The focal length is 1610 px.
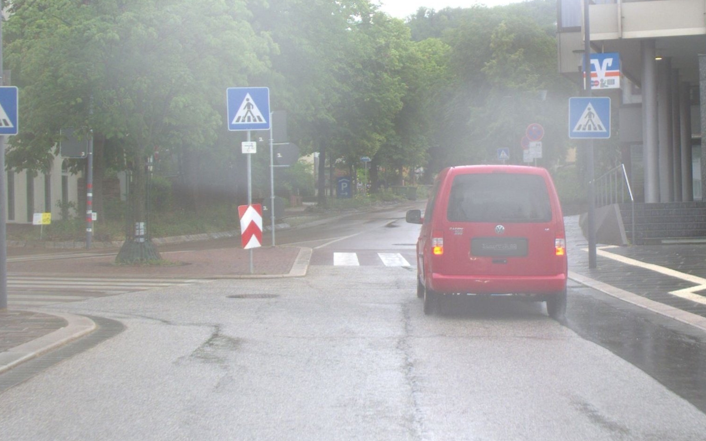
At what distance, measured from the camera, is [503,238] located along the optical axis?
1854 centimetres

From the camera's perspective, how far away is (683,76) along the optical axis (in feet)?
172

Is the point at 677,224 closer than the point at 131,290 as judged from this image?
No

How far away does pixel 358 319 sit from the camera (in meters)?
18.9

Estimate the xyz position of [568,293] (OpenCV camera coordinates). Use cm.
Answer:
(249, 83, 1856)

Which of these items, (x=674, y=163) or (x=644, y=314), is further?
(x=674, y=163)

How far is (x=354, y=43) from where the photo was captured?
172 ft

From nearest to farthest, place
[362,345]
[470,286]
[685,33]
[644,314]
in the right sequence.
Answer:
[362,345] < [470,286] < [644,314] < [685,33]

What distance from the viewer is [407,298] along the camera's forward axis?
2247 centimetres

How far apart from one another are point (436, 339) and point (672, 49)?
117ft

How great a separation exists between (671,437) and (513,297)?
8604 mm

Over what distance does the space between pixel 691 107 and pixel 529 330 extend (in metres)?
39.9

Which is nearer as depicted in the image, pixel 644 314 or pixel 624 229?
pixel 644 314

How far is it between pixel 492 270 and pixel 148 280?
10.0m

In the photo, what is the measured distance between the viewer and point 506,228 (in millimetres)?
18558

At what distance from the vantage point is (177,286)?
25587 mm

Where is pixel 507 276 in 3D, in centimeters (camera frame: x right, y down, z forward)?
(178, 64, 1854)

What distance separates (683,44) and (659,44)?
212 cm

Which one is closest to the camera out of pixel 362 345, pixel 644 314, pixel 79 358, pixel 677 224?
pixel 79 358

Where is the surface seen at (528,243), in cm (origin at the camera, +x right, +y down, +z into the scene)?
(201, 27, 1843)

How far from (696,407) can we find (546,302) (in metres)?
7.79

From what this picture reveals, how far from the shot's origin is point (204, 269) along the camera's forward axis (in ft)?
95.8

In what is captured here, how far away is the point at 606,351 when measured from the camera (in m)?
15.3
